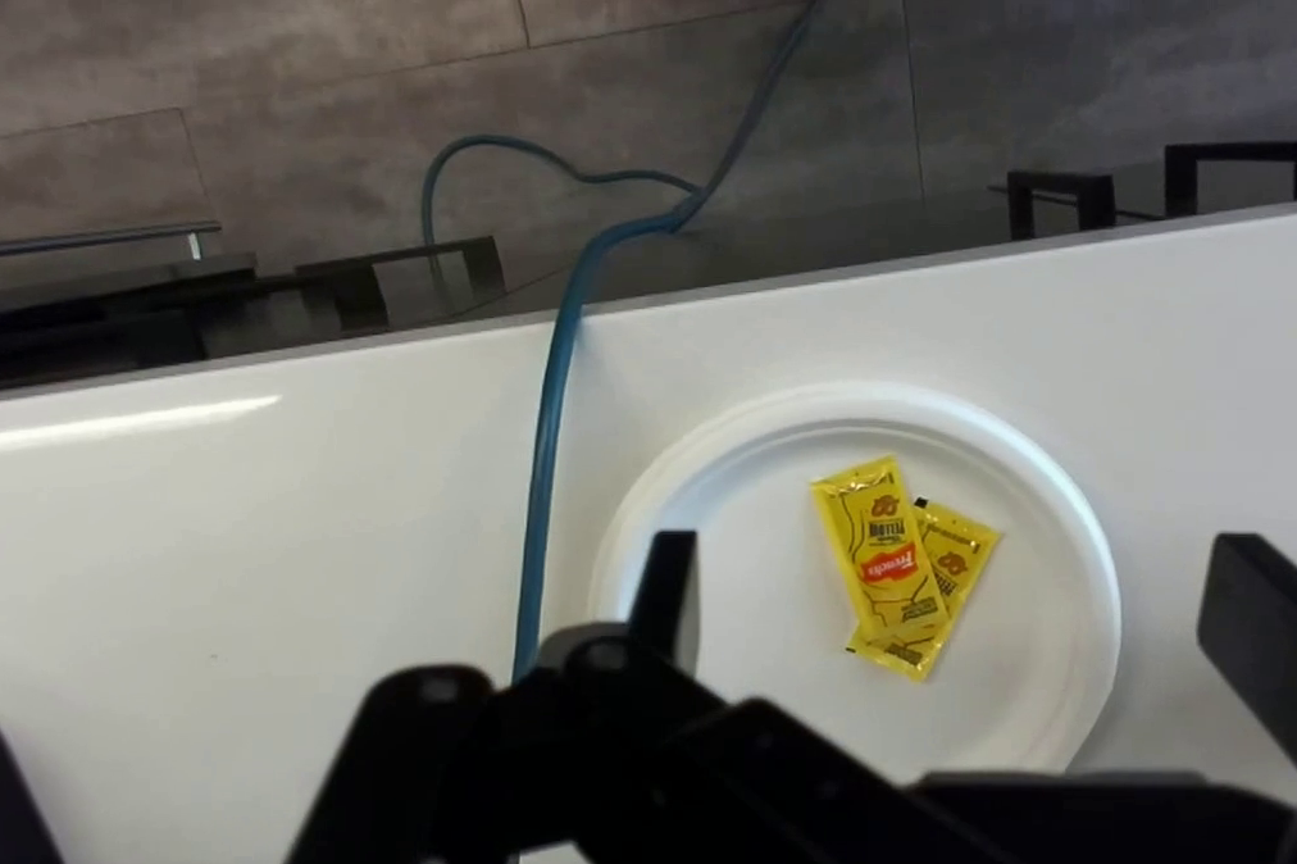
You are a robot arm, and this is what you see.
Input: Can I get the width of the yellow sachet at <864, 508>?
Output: 1.5 in.
